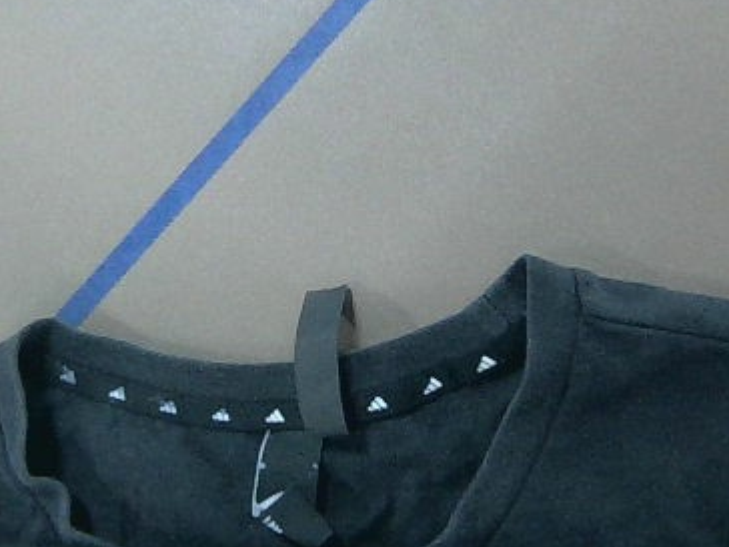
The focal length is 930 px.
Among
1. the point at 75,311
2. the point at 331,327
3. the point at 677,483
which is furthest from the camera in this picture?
the point at 75,311

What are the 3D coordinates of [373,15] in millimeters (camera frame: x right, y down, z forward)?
(3, -93, 334)

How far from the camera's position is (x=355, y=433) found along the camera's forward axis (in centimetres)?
30.8

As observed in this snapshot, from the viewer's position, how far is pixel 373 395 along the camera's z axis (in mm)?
306

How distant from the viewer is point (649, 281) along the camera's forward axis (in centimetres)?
29.9

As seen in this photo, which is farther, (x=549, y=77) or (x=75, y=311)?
(x=75, y=311)

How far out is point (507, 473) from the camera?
0.295m

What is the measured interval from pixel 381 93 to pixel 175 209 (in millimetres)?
87

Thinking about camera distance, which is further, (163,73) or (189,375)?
(163,73)

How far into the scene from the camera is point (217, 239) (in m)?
0.335

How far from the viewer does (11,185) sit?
35.7 cm

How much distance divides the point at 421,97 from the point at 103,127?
0.122 meters

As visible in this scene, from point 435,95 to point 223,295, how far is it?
10.4cm

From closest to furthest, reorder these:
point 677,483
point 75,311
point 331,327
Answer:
point 677,483, point 331,327, point 75,311

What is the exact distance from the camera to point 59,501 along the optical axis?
327 millimetres

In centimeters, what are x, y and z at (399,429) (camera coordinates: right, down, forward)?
(1.2, 5.2, 30.6)

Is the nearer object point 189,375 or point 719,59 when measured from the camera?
point 719,59

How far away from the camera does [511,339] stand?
0.982 feet

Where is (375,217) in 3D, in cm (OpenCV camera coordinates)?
(0.4, -2.0, 32.3)

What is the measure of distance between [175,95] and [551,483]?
0.194 metres

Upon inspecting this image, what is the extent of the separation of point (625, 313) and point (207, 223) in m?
0.150

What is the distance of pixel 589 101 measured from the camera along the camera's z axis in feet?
1.023
